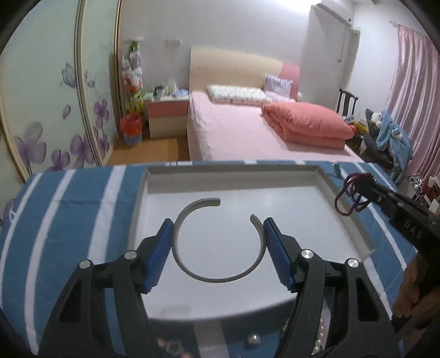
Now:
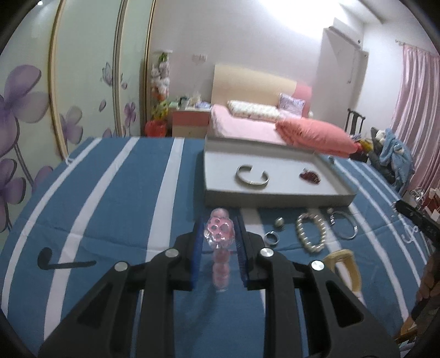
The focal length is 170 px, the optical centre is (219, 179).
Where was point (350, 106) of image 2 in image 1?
[341, 86]
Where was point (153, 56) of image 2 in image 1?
[123, 47]
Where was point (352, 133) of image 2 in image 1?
[344, 114]
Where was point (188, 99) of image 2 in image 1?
[163, 88]
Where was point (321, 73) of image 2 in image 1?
[309, 52]
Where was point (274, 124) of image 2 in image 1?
[259, 109]
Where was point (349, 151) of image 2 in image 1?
[344, 137]
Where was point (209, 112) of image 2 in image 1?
[187, 100]
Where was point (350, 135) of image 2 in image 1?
[343, 116]
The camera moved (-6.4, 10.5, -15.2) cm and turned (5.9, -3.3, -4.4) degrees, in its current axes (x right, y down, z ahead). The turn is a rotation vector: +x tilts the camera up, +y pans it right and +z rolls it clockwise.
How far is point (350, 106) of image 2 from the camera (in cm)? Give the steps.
Same point in image 1: (341, 86)
Lens distortion: too large to triangulate
Estimated depth ≈ 224.4 cm
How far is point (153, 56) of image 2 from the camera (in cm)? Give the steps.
Same point in image 1: (123, 47)
Lens distortion: too large to triangulate
Estimated depth ≈ 154.6 cm
